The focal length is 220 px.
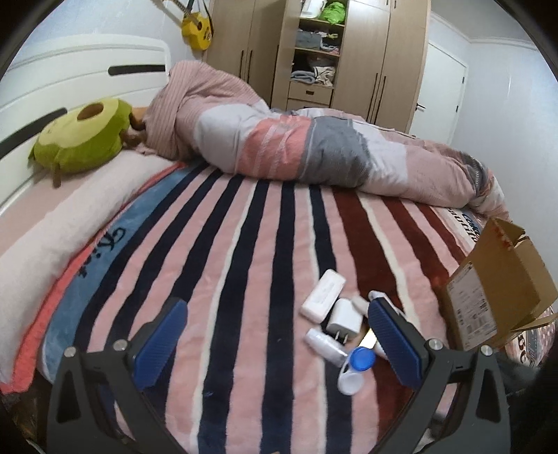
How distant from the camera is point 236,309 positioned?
267mm

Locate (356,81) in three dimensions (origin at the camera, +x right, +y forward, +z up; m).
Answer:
(0.738, 1.517, 1.456)

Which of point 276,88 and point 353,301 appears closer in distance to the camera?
point 353,301

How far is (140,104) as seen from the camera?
0.817 m

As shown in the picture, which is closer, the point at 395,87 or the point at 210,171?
the point at 210,171

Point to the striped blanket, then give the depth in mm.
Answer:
(243, 279), 309 mm

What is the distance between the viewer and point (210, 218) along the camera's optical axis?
415 mm

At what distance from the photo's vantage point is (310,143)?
52.1cm

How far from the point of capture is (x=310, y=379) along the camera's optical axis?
0.677 ft

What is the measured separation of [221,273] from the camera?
12.33 inches

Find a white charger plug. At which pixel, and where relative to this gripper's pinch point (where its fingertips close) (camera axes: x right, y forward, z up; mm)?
[344,318], offset (85, 122, -70)

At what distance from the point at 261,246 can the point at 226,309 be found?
0.450ft

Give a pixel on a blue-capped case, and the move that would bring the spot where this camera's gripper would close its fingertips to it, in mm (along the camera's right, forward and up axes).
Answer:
(354, 370), offset (87, 67, -117)

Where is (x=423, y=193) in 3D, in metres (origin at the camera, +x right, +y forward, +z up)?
(0.470, 0.565, 0.138)

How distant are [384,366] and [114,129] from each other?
2.429 ft

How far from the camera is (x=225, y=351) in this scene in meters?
0.222

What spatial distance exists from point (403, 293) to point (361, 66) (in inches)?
81.93

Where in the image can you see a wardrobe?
(314,52)

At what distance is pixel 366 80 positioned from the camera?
1496mm

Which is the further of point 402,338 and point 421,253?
point 421,253

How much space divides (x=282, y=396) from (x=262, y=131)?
0.548 m

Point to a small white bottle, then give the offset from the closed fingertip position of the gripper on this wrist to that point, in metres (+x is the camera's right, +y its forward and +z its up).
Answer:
(324, 344), offset (0.056, 0.097, -0.094)

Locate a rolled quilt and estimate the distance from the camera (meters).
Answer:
[314,146], 0.516 meters
